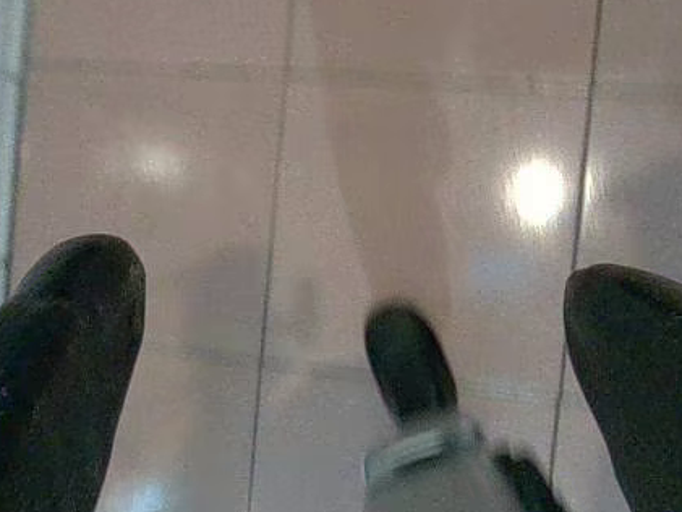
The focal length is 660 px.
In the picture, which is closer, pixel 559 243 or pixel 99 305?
pixel 99 305

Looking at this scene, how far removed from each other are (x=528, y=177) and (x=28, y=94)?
53.3 cm

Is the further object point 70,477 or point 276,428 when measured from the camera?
point 276,428

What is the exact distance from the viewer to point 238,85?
670 millimetres

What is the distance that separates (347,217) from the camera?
0.661 metres

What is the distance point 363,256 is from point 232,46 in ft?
0.836

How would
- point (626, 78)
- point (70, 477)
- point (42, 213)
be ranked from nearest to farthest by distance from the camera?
1. point (70, 477)
2. point (626, 78)
3. point (42, 213)

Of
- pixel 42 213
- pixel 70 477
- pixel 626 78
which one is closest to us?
pixel 70 477

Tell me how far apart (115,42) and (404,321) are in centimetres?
41.9

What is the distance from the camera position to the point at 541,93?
0.625 meters

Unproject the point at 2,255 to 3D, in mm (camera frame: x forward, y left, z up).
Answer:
(688, 360, 1)

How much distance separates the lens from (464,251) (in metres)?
0.645

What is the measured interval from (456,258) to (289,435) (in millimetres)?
250

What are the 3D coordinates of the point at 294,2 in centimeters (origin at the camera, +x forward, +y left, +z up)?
(65.7, 4.7, 25.6)

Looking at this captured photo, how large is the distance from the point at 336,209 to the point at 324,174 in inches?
1.48

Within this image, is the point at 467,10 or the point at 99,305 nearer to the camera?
the point at 99,305

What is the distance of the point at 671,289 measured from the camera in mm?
85

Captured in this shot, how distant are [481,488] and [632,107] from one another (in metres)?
0.475

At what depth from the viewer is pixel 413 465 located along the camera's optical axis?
291 millimetres

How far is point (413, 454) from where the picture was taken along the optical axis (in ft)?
0.981

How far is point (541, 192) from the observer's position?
63.2cm

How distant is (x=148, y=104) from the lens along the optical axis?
68.6 cm

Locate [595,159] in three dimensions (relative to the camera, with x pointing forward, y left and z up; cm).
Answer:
(62.1, -23.8, 9.1)
